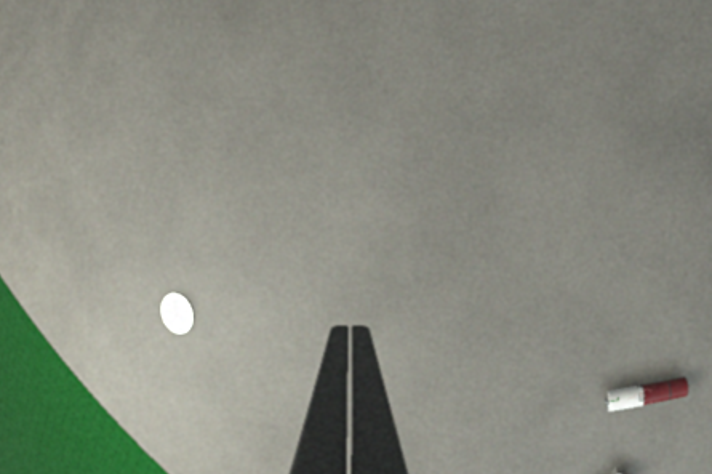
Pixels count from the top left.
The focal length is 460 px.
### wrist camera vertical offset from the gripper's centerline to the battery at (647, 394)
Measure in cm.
6.9 cm down

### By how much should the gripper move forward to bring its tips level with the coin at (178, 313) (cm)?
~13.4 cm

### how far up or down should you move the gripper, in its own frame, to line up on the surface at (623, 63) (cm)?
8.0 cm up

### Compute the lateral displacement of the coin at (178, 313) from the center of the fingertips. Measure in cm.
10.8 cm to the left

